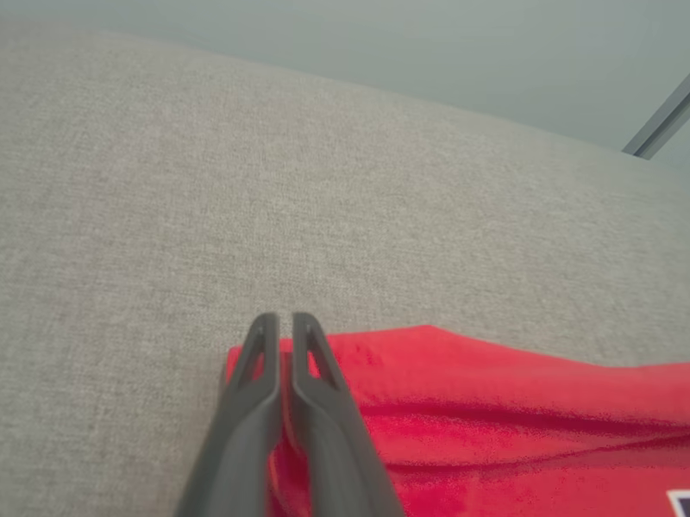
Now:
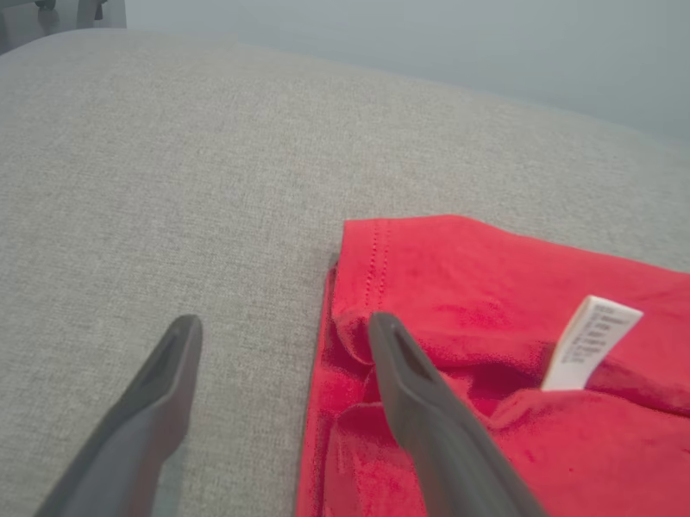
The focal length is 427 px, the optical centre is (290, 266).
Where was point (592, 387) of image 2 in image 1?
out of view
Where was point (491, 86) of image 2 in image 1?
[417, 78]
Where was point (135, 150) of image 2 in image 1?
out of view
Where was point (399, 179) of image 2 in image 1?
[324, 279]
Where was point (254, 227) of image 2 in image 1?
[82, 426]
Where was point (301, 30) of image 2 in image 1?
[198, 7]
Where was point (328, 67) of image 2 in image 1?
[224, 74]
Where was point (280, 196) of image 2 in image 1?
[134, 342]
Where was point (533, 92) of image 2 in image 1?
[461, 85]
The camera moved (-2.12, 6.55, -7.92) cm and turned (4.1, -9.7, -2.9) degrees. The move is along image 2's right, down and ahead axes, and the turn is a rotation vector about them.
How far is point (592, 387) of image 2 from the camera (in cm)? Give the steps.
In image 1: out of view, so can't triangulate
Estimated depth ≈ 14.3 cm
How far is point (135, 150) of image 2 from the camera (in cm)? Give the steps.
In image 1: out of view, so can't triangulate
Estimated depth ≈ 22.7 cm
